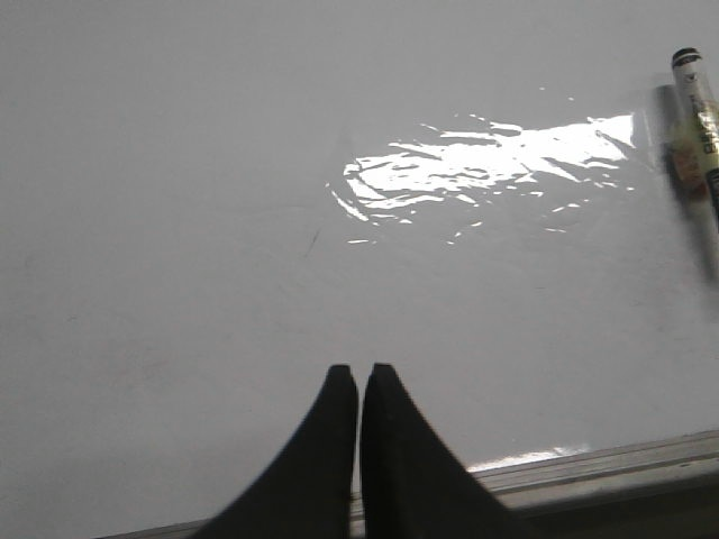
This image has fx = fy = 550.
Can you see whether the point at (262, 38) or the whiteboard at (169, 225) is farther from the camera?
The point at (262, 38).
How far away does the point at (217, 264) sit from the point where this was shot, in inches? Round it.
11 inches.
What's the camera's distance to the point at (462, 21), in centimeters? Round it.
35 centimeters.
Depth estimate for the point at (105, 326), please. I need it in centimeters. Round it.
28 centimeters.
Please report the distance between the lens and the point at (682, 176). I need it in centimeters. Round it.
31 centimeters.
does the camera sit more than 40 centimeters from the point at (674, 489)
No.
